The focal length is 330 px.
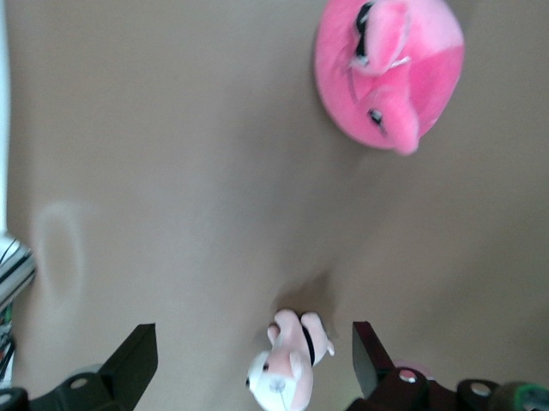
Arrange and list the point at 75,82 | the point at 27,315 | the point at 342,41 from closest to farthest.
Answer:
the point at 342,41, the point at 75,82, the point at 27,315

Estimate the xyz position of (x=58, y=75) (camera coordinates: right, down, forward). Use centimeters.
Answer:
(-29.6, -17.9, 44.7)

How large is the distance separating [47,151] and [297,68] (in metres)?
0.396

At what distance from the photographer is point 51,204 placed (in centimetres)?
55.2

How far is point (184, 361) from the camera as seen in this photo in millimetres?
753

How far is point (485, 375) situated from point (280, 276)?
1.814ft

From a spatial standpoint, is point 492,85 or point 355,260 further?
point 355,260

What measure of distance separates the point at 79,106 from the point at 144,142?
0.326 feet

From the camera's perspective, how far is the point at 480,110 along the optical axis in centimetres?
45.5

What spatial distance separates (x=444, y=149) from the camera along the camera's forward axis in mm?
484

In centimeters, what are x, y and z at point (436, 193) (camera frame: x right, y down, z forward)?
(25.2, -2.2, 52.1)

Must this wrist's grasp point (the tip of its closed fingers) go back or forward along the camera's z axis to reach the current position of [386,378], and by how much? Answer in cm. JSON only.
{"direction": "back", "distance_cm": 5.8}

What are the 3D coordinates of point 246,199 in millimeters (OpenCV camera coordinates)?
(-48, -13, 537)

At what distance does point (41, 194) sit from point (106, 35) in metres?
0.290

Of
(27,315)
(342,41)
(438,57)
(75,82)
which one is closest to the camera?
(438,57)

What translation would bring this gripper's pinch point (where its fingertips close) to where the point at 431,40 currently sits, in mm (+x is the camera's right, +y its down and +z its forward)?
(146, -206, 124)

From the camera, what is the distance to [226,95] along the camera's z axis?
0.456m

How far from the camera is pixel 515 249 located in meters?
0.572

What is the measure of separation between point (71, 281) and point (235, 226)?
35.3 centimetres

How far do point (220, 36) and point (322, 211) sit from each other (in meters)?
0.295

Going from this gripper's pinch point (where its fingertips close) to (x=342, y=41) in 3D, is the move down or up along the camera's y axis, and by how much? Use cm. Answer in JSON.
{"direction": "up", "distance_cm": 22.1}

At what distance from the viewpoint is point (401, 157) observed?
49.3 centimetres

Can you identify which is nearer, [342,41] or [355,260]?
[342,41]

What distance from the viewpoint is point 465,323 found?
66.7cm

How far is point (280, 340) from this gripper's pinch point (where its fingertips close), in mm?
485

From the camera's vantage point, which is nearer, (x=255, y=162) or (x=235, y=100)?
(x=235, y=100)

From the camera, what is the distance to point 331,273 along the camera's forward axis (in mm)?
611
